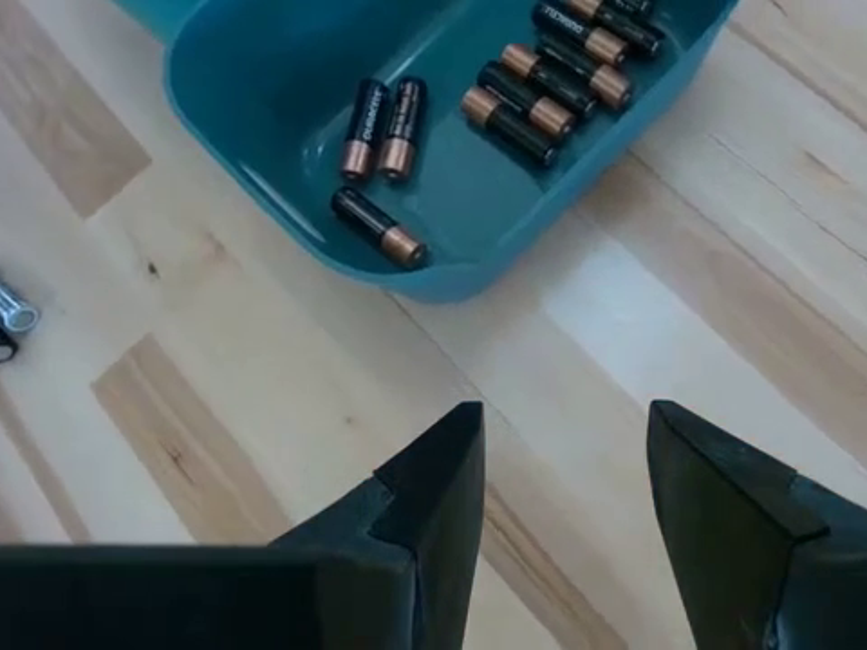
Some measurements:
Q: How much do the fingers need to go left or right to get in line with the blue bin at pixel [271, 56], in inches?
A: Left: 4.2 inches
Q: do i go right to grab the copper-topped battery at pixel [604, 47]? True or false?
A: True
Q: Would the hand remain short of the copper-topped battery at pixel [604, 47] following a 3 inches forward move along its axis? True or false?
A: True
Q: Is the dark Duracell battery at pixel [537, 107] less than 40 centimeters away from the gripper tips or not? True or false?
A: True
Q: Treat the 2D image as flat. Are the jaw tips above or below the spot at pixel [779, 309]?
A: Below
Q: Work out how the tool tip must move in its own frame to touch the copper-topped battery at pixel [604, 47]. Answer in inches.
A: Right: 1.3 inches; up: 3.3 inches; forward: 7.5 inches
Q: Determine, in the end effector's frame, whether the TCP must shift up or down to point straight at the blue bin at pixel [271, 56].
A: Up
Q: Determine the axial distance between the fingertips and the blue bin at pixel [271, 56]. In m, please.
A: 0.168 meters
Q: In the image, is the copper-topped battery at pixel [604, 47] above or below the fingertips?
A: Above
